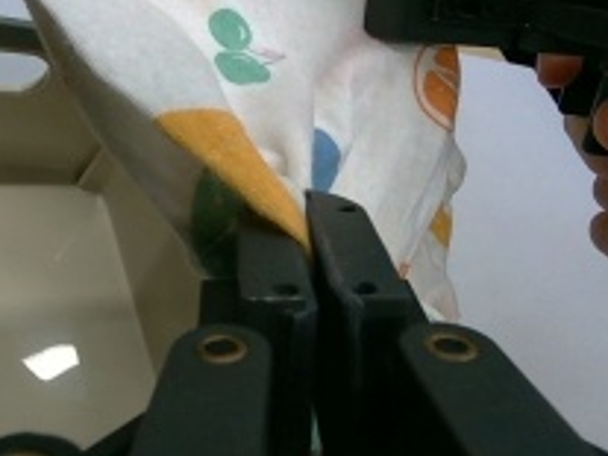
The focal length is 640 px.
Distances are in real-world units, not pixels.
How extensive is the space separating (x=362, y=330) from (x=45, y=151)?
0.25 meters

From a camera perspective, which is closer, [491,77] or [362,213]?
[362,213]

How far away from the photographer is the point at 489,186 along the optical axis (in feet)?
1.94

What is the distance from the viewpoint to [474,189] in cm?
57.2

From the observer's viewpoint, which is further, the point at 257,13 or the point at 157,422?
the point at 257,13

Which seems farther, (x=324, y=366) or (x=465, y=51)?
(x=465, y=51)

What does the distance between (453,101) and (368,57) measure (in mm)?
30

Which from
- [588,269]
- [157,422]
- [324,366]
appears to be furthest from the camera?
[588,269]

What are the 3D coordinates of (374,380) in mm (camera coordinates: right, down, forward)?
(8, 18, 79)

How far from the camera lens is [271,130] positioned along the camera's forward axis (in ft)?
0.45

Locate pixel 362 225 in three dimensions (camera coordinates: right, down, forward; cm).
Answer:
(0.9, -0.1, 10.2)

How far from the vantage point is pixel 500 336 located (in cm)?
48.4

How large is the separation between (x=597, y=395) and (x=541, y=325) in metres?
0.07

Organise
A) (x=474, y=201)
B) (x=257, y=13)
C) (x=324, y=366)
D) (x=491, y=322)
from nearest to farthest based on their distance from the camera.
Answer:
1. (x=324, y=366)
2. (x=257, y=13)
3. (x=491, y=322)
4. (x=474, y=201)

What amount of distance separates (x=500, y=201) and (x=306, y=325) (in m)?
0.54

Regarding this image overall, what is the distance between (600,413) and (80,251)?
41.4 cm

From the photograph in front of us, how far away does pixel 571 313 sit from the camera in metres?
0.56

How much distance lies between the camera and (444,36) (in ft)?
0.58

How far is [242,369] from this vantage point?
69mm

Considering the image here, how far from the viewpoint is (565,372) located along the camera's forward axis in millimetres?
510

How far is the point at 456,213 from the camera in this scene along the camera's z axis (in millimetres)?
534

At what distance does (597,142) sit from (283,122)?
0.10 metres

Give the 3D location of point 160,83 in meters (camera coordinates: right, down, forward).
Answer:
(-0.023, -0.023, 0.099)
